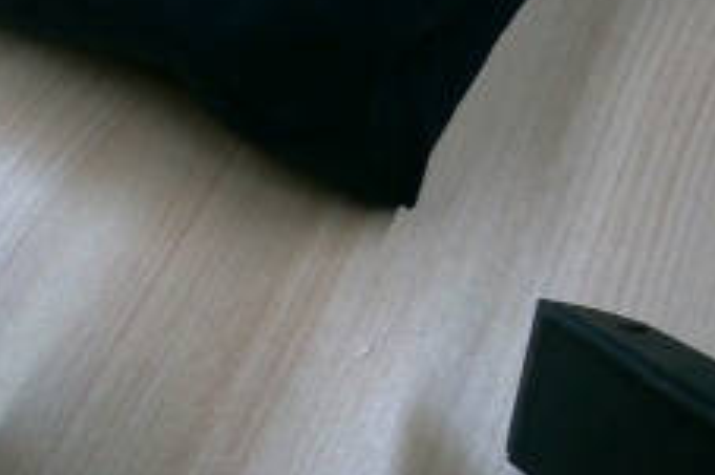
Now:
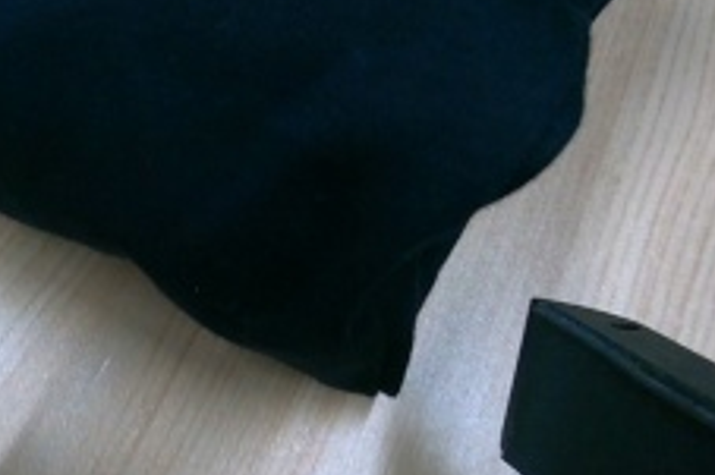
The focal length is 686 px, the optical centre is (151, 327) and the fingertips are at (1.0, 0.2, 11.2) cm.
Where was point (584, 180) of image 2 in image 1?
[592, 43]
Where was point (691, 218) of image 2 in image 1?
[692, 76]
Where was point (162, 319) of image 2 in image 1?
[199, 147]
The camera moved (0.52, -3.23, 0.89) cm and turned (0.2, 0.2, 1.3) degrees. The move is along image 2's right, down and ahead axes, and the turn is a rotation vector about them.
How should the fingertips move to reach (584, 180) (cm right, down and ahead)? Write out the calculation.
In image 1: (592, 43)
Lens distortion: small
Corrected for the turn = (592, 43) rotated by (-0.2, -0.2, -1.3) degrees = (581, 37)
Shift in y = 37 − 180 = -143 px
Pixels from centre = 37 − 327 = -290 px
Depth = (focal length × move down − pixels from centre × move ahead) ÷ shift = (686 × (-3.23) − (-290) × 0.89) ÷ (-143) = (-2215.78 − (-258.1)) ÷ (-143) = -1957.68 ÷ (-143) = 13.7 cm
Right of the camera = (x − centre x) × depth ÷ focal length = (584 − 151) × 13.7 ÷ 686 = 8.6 cm
Down from the camera = (y − centre y) × depth ÷ focal length = (180 − 327) × 13.7 ÷ 686 = -2.9 cm
Offset = (right, down, depth) − fingertips = (8.6, -2.9, 13.7) − (1.0, 0.2, 11.2) = (7.6, -3.1, 2.5) cm
Between the fingers? no
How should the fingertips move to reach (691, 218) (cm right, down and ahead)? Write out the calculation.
In image 1: (692, 76)
Lens distortion: small
Corrected for the turn = (692, 76) rotated by (-0.2, -0.2, -1.3) degrees = (682, 67)
Shift in y = 67 − 218 = -151 px
Pixels from centre = 67 − 327 = -260 px
Depth = (focal length × move down − pixels from centre × move ahead) ÷ shift = (686 × (-3.23) − (-260) × 0.89) ÷ (-151) = (-2215.78 − (-231.4)) ÷ (-151) = -1984.38 ÷ (-151) = 13.1 cm
Right of the camera = (x − centre x) × depth ÷ focal length = (691 − 151) × 13.1 ÷ 686 = 10.3 cm
Down from the camera = (y − centre y) × depth ÷ focal length = (218 − 327) × 13.1 ÷ 686 = -2.1 cm
Offset = (right, down, depth) − fingertips = (10.3, -2.1, 13.1) − (1.0, 0.2, 11.2) = (9.3, -2.3, 1.9) cm
Between the fingers? no
